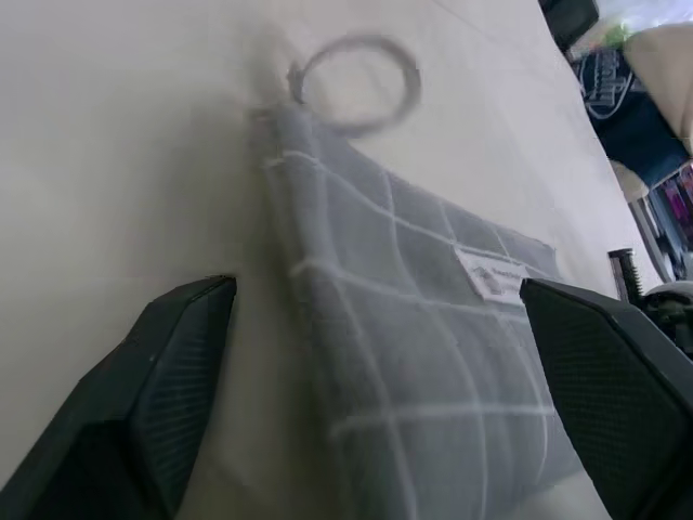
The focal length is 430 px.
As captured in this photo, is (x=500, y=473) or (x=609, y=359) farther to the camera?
(x=500, y=473)

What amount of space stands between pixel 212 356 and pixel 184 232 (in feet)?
0.110

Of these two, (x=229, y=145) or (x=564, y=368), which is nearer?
(x=564, y=368)

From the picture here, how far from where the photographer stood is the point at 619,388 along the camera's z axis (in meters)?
0.068

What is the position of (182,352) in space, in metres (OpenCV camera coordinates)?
(-0.027, 0.015, 0.071)

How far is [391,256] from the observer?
123mm

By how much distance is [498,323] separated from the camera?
0.146 metres

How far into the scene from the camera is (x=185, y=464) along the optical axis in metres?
0.070

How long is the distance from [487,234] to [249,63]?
4.57 inches

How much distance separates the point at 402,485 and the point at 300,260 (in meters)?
0.048

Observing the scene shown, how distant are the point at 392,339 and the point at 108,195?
0.070m

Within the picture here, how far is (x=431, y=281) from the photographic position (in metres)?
0.134

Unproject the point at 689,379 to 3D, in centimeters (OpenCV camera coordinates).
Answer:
(4.9, 1.7, 6.0)

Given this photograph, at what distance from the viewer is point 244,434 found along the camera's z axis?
0.287 ft

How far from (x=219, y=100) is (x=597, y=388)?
12.0 cm

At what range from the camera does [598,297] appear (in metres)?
0.081

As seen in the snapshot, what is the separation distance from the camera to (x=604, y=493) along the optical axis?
0.072 metres

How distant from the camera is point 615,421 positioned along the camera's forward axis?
0.069 meters

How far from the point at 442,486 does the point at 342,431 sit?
28 millimetres

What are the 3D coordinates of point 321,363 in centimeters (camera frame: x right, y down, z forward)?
(-0.5, 1.9, 8.2)
